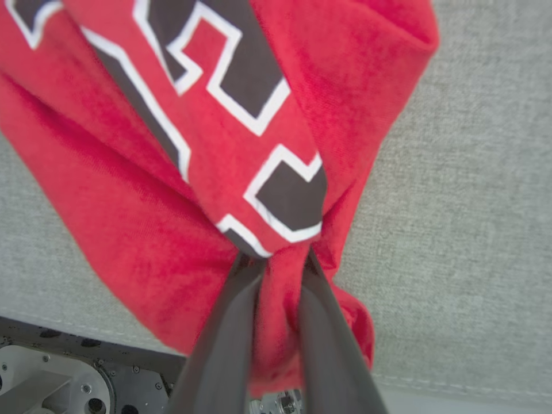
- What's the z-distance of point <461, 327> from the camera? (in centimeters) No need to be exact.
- 10 centimetres
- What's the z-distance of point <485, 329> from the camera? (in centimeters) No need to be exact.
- 10 centimetres
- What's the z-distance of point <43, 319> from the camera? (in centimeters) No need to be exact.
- 11 centimetres
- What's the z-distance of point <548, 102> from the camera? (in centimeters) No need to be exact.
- 8 centimetres
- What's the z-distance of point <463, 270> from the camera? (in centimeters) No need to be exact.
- 9 centimetres
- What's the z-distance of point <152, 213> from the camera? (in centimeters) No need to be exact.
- 9 centimetres
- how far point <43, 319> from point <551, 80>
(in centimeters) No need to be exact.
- 20 centimetres
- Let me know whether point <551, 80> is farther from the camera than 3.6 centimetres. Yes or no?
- Yes
